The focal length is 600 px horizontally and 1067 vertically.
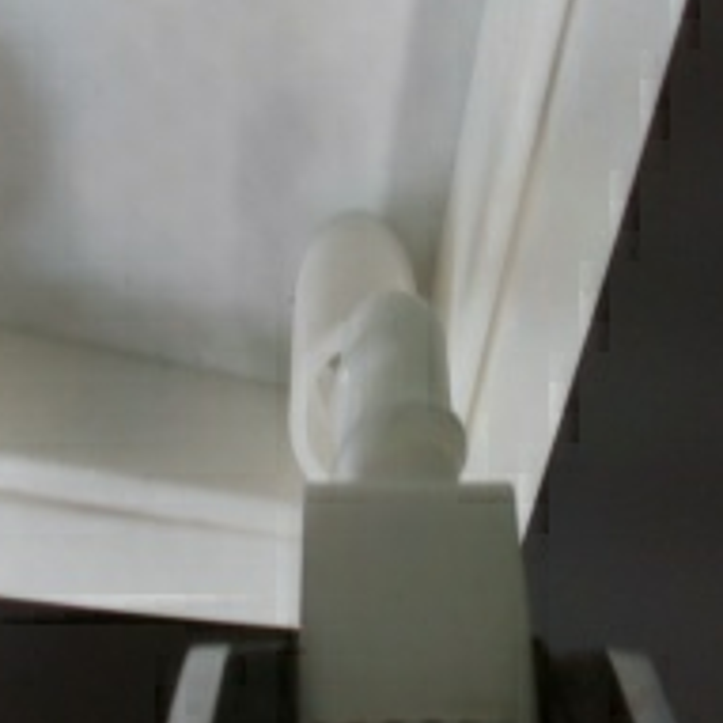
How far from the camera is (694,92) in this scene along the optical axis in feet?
0.499

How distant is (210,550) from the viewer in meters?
0.172

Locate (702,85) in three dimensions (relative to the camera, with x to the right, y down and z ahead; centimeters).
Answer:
(8.7, -4.0, 15.2)

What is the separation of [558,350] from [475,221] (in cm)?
2.6

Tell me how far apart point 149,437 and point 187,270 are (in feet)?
0.096

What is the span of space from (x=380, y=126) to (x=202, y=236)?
48 millimetres

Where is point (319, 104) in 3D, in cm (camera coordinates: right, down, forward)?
(-1.0, -3.4, 14.2)

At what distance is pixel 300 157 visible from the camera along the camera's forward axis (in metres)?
0.147

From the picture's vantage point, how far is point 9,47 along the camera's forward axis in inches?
5.24

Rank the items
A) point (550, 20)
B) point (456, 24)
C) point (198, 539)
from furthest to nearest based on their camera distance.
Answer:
point (198, 539) > point (456, 24) > point (550, 20)

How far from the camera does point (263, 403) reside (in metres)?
0.176

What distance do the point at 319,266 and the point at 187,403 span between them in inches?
1.80

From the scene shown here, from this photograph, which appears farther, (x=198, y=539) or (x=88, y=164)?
(x=198, y=539)

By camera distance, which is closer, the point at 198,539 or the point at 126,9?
the point at 126,9

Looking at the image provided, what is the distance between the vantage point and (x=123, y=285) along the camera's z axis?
0.157 meters

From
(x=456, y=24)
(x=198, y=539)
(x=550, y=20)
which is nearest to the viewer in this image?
(x=550, y=20)

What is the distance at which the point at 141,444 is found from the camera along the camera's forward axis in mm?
164

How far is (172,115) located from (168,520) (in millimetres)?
63

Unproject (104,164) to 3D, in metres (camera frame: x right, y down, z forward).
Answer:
(-0.061, -0.026, 0.144)

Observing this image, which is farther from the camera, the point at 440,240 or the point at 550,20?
the point at 440,240

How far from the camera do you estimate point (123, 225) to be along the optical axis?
150 mm

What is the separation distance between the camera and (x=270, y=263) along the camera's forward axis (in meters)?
0.158
